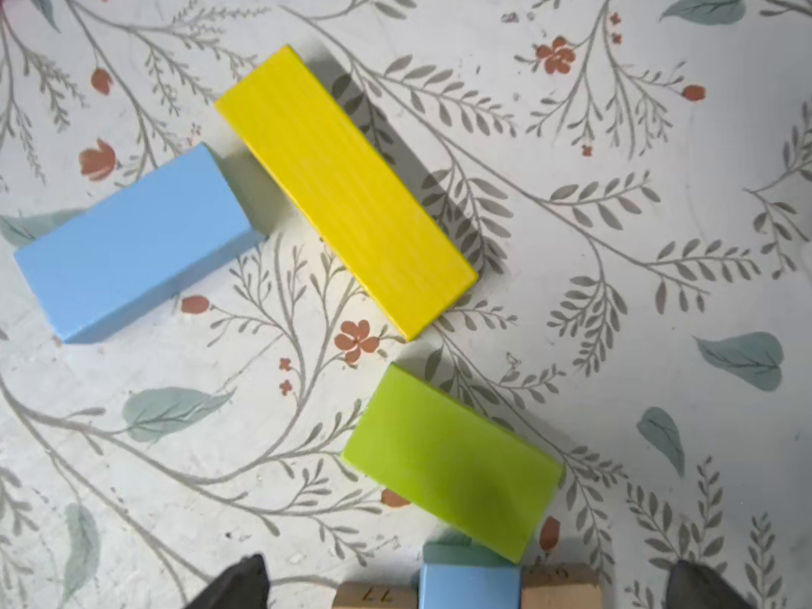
To grasp the yellow block at (282,113), what opening width is needed? Reply in plain English. -> Width-wise, the yellow block at (282,113) comes in at 0.028 metres.
What's the end-to-end length of the green block at (423,445)? Reply in plain English. -> The estimated length of the green block at (423,445) is 0.060 metres.
Checking: how far is the yellow block at (282,113) from the green block at (423,445)? Reply in plain English. -> The segment joining the yellow block at (282,113) and the green block at (423,445) has a length of 0.102 metres.
